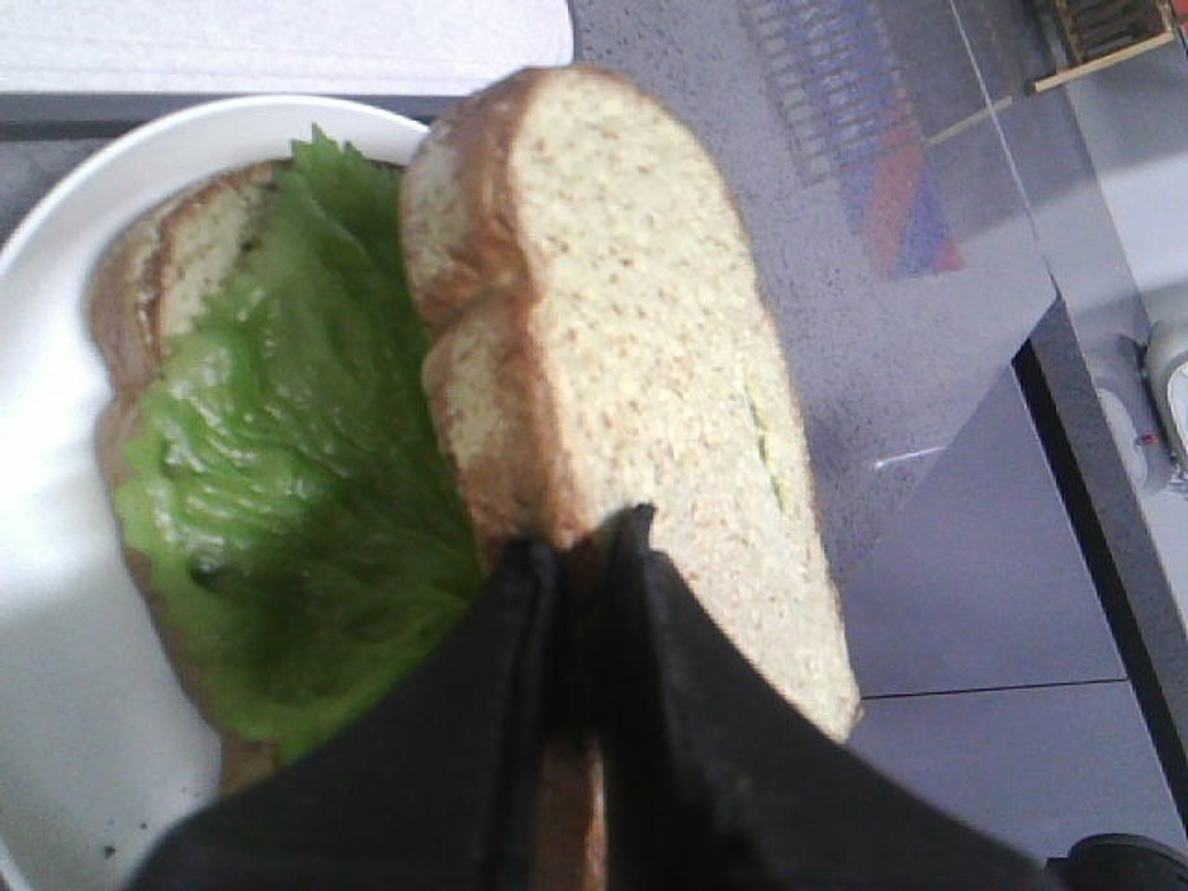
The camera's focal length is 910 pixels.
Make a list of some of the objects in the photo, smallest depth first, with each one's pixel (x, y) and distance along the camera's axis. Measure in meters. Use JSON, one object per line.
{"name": "white plate", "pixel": [103, 748], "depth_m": 0.141}
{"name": "green lettuce leaf", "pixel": [292, 503], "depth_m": 0.152}
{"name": "white cutting board", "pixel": [338, 47], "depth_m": 0.215}

